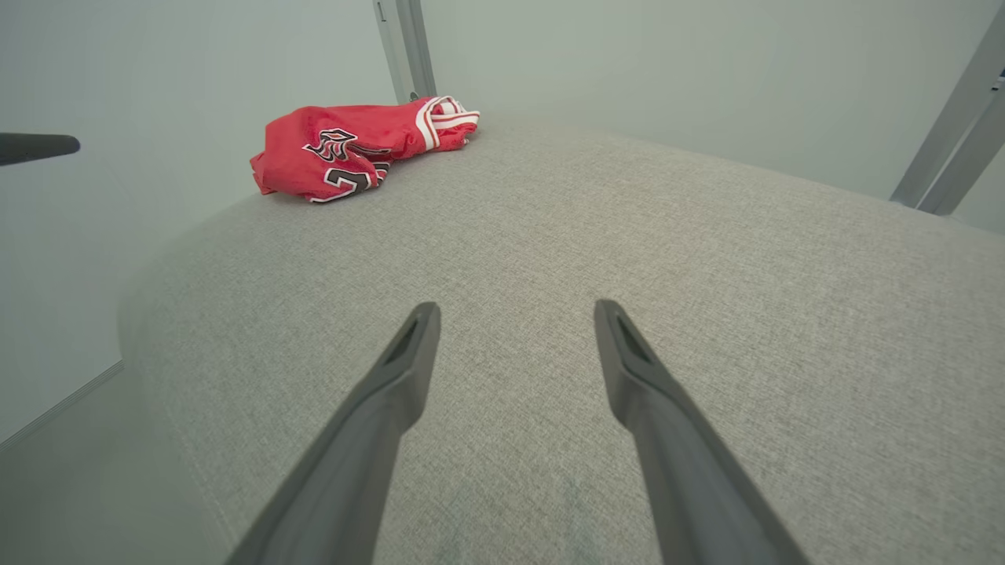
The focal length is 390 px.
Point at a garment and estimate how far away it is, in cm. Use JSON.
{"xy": [333, 146], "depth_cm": 37.1}
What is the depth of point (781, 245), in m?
0.261
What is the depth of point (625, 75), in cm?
67.8
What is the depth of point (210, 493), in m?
0.211
